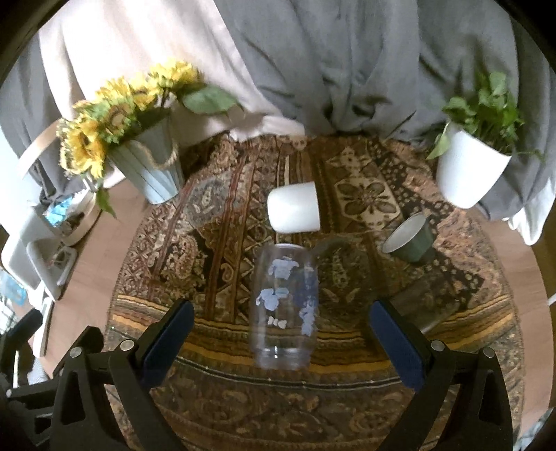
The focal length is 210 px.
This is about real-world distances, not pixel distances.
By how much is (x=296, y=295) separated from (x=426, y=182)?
348 millimetres

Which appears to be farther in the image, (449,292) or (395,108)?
(395,108)

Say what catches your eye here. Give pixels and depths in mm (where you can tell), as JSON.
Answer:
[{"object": "white cup", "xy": [294, 207], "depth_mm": 266}, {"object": "white plant pot", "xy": [469, 173]}, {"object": "sunflower bucket", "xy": [149, 167], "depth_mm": 316}]

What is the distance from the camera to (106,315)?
9.87 inches

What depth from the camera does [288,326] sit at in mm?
172

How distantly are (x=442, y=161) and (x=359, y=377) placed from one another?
379 millimetres

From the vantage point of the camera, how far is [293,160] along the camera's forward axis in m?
0.42

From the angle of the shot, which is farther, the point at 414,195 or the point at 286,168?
the point at 286,168

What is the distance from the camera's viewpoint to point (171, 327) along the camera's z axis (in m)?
0.08

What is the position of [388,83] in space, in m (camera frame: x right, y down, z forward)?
(0.172, -0.247, 0.241)

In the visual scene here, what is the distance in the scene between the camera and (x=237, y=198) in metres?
0.37

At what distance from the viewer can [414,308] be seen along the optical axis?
0.17 meters

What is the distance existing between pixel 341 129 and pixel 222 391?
0.49 meters

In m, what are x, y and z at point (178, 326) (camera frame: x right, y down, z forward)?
(-0.049, 0.042, 0.087)

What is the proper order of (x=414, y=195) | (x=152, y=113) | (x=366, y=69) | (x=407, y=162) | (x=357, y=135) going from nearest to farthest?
(x=366, y=69)
(x=152, y=113)
(x=414, y=195)
(x=407, y=162)
(x=357, y=135)

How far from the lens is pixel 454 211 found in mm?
294

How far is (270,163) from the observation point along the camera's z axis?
42.3 centimetres

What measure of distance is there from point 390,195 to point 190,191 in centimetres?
38.2
